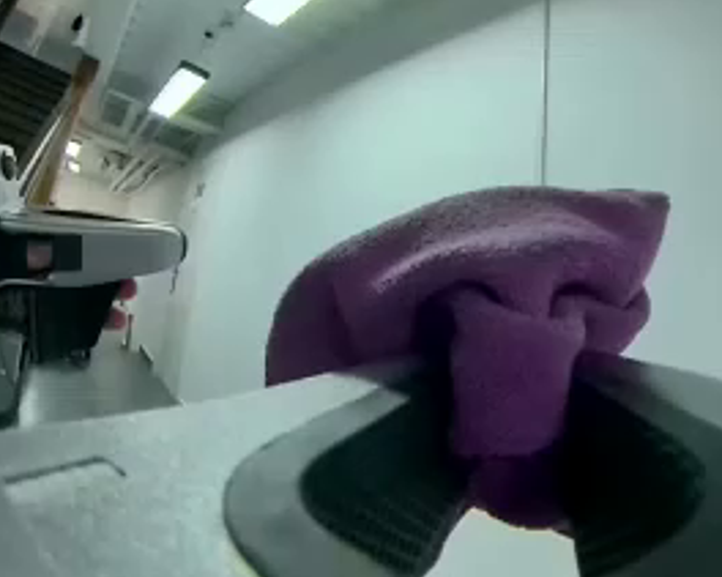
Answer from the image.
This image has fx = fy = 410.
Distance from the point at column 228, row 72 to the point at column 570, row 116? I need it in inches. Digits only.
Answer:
106.6
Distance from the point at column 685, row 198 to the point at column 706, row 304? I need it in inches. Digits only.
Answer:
9.2
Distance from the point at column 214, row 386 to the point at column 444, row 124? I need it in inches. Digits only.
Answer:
82.1
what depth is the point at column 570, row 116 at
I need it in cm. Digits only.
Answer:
91.5
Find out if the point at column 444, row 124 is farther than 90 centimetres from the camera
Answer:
Yes.
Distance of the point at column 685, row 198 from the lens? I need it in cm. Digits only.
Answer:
67.1
